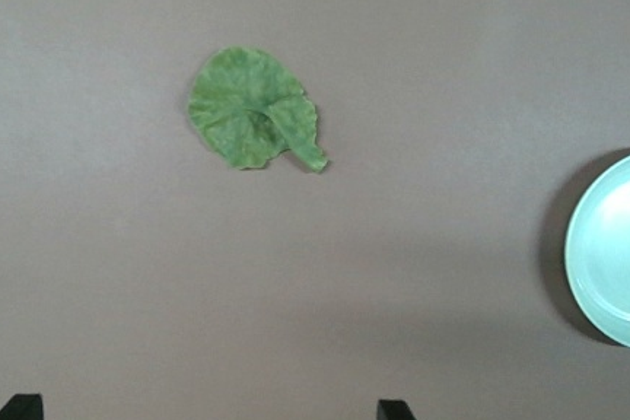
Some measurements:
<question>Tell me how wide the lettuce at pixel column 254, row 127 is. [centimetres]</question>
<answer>My estimate is 14.2 cm.</answer>
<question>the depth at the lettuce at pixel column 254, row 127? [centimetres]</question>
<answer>That's 54.4 cm.</answer>
